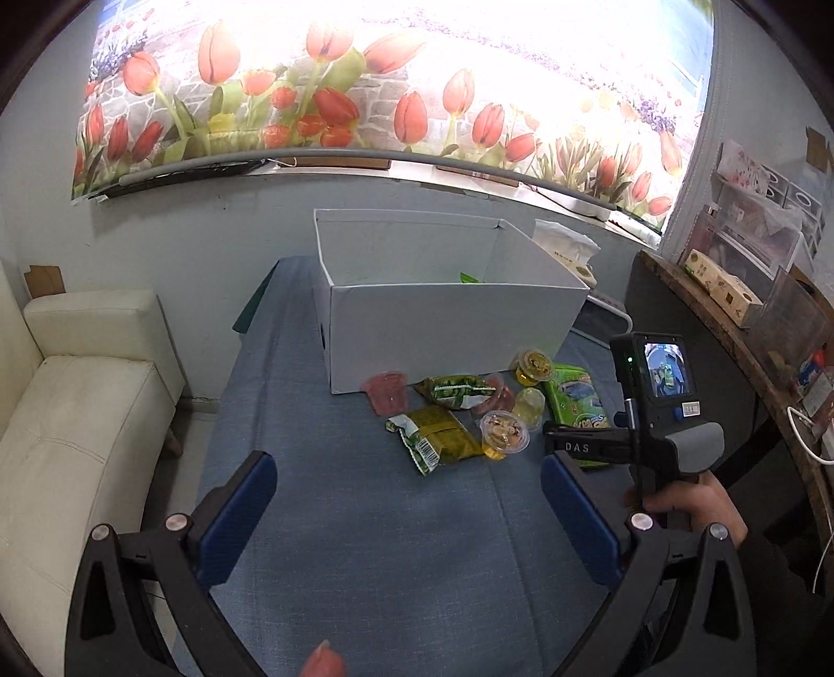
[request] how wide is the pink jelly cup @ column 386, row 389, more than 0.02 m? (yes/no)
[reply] yes
